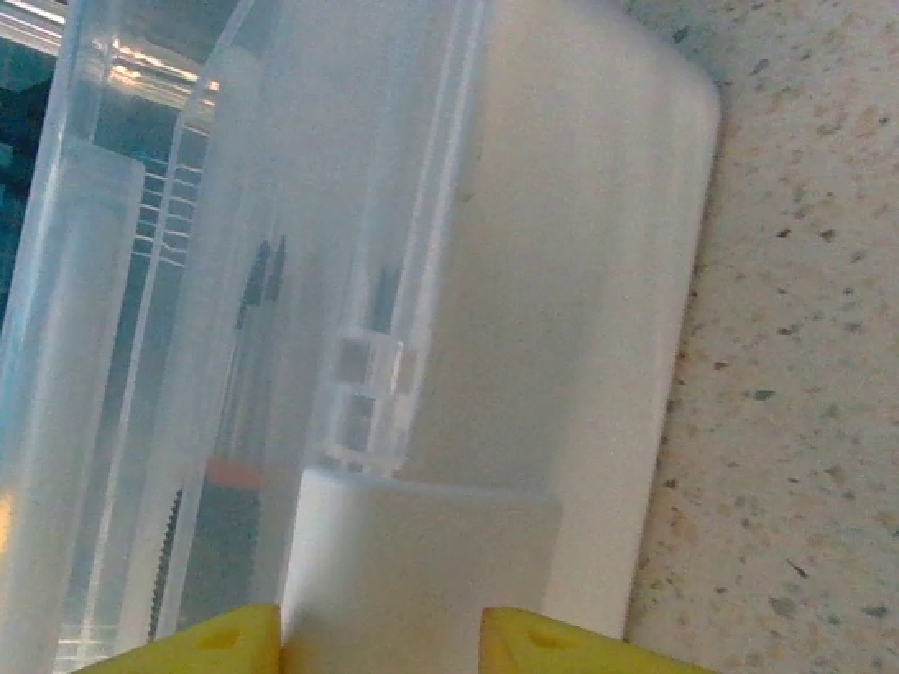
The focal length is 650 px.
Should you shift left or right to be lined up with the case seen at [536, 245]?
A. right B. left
A.
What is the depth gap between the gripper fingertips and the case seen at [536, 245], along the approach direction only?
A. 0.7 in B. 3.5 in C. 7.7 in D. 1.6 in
D.
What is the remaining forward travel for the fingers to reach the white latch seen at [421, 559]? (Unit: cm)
0.8 cm
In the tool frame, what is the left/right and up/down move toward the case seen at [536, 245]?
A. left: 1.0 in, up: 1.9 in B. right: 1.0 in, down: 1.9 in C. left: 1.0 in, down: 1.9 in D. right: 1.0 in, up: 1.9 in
D.
